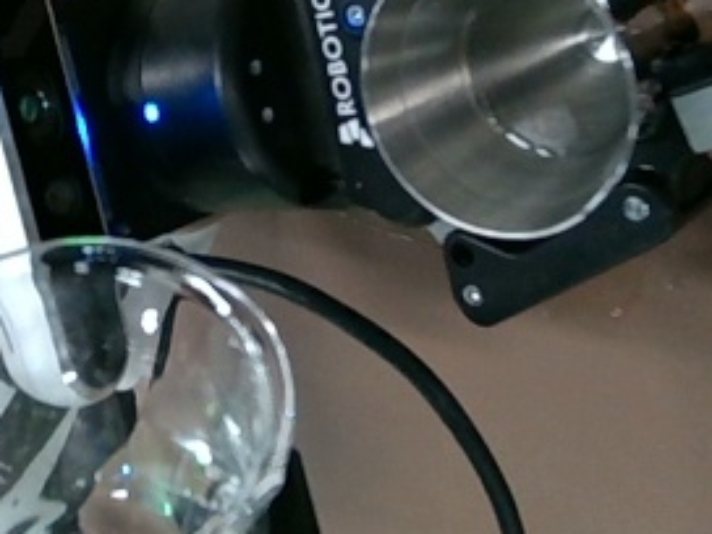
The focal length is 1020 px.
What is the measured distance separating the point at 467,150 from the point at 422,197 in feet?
0.041

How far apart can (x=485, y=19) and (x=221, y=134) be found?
0.072 m

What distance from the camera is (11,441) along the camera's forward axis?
161mm

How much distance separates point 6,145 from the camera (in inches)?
8.48

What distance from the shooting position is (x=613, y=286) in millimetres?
320

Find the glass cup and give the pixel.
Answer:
(79,482)

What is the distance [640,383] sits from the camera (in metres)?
0.327

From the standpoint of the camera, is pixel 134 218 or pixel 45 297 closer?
pixel 45 297

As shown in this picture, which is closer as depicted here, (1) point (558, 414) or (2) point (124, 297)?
(2) point (124, 297)

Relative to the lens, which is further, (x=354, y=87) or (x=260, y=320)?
(x=354, y=87)

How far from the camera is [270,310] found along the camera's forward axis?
0.436 metres

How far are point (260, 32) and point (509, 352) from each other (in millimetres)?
163

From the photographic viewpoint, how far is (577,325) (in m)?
0.334

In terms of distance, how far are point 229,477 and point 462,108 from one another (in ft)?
0.281

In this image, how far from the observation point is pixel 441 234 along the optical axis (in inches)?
9.39

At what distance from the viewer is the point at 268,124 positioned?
9.35 inches

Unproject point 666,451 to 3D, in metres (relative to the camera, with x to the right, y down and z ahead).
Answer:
(0.090, 0.053, 0.331)

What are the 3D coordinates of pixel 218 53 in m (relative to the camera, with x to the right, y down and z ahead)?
(-0.032, -0.049, 0.229)
